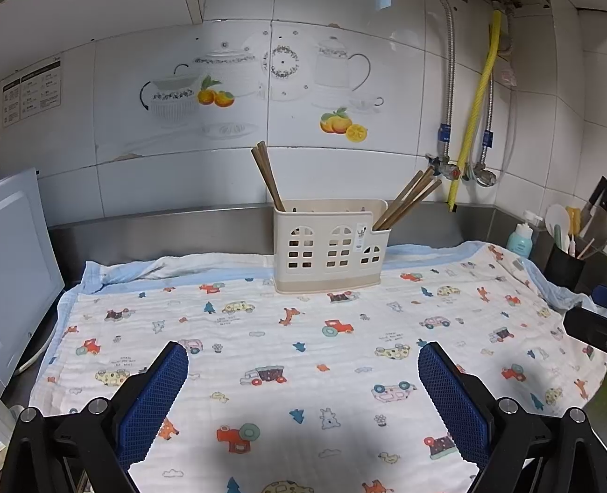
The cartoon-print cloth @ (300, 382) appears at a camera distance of 309 mm.
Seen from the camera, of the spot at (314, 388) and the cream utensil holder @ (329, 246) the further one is the cream utensil holder @ (329, 246).
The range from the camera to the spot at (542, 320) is 402 mm.
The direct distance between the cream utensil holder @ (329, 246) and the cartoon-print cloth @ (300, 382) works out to 215 mm.
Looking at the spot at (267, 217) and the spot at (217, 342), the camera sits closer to the spot at (217, 342).
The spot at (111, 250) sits 469 mm from the camera.
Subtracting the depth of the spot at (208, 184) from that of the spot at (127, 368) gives -212 mm.
